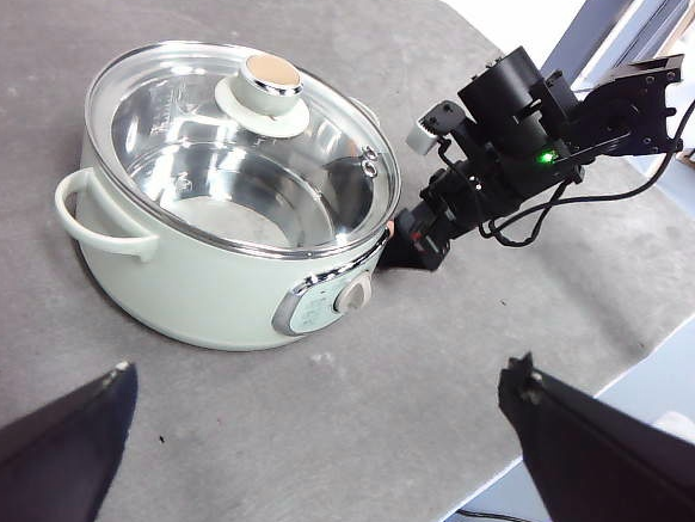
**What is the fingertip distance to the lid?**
Approx. 27.4 centimeters.

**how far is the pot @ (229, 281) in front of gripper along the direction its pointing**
Approx. 21.8 centimeters.

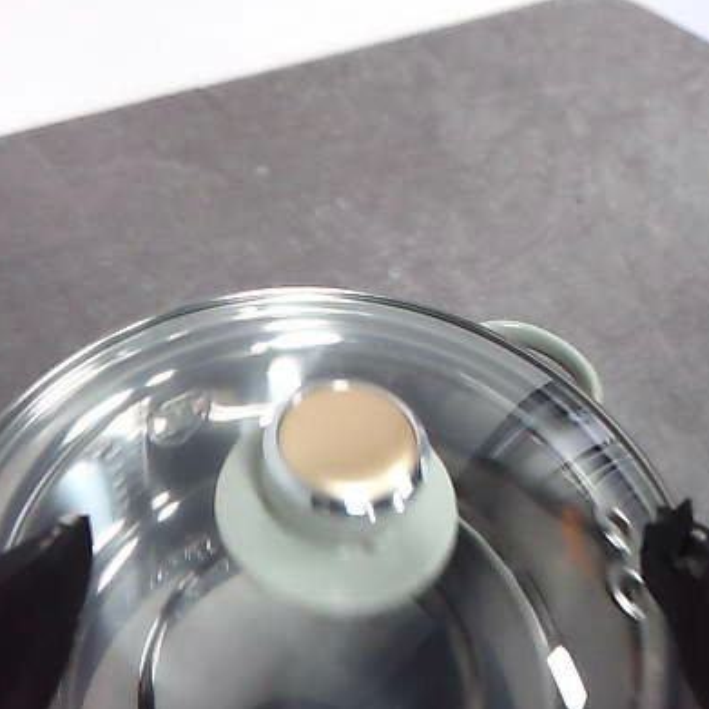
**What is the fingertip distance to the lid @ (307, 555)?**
Approx. 10.1 centimeters.

